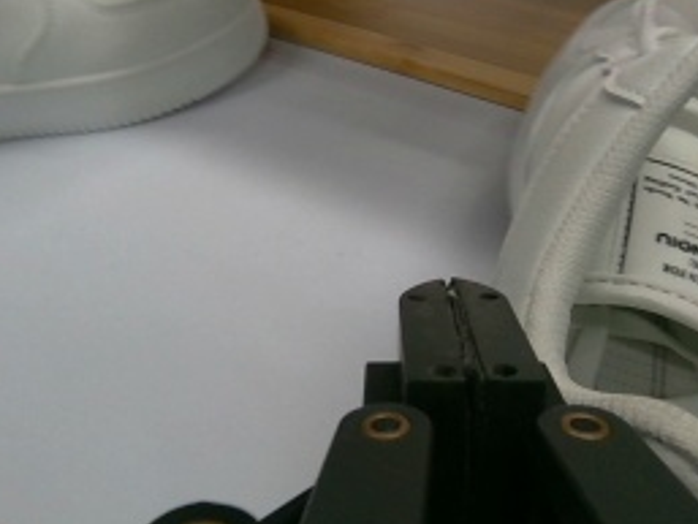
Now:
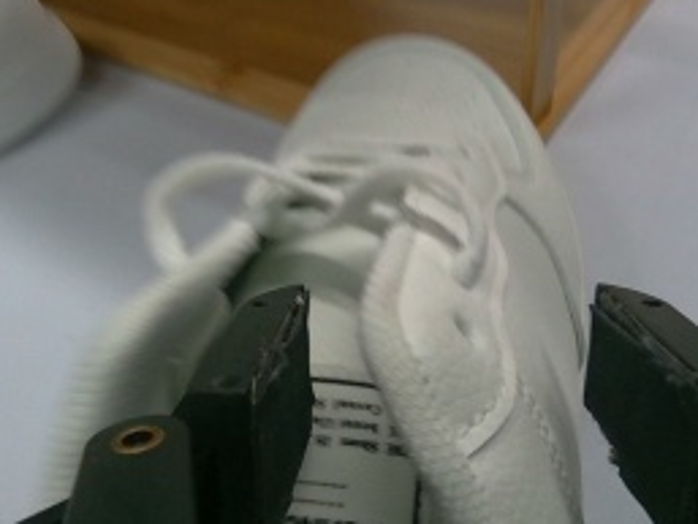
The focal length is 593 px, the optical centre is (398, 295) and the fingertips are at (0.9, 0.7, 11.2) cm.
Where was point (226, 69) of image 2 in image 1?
[404, 45]
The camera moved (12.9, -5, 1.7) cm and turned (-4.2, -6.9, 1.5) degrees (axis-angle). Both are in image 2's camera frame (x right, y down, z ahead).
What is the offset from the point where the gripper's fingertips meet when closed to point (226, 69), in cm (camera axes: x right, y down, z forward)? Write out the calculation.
In image 1: (404, 45)
Lens distortion: small
Corrected for the turn = (404, 45) rotated by (4.2, 6.9, -1.5) degrees = (470, -11)
Disparity in x = 470 - 226 = 244 px
Pixels from centre = 470 - 398 = 72 px
Depth = (focal length * move right - pixels from centre * move ahead) / disparity = (593 * 12.9 - 72 * 1.7) / 244 = (7649.7 - 122.4) / 244 = 7527.3 / 244 = 30.8 cm
Right of the camera = (x - centre x) * depth / focal length = (226 - 398) * 30.8 / 593 = -8.9 cm
Down from the camera = (y - centre y) * depth / focal length = (69 - 295) * 30.8 / 593 = -11.7 cm
From the fingertips = (right, down, depth) - fingertips = (-8.9, -11.7, 30.8) - (0.9, 0.7, 11.2) = (-9.8, -12.4, 19.6) cm
Between the fingers? no
